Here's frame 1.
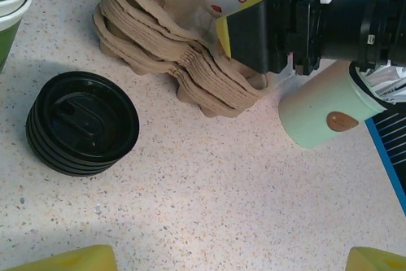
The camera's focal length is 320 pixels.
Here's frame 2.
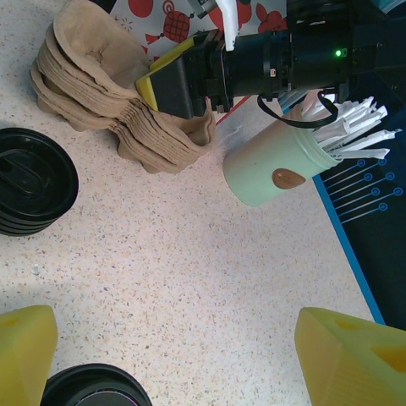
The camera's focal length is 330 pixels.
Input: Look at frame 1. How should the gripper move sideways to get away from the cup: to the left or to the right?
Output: Left.
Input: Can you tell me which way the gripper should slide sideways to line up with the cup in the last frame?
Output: Right.
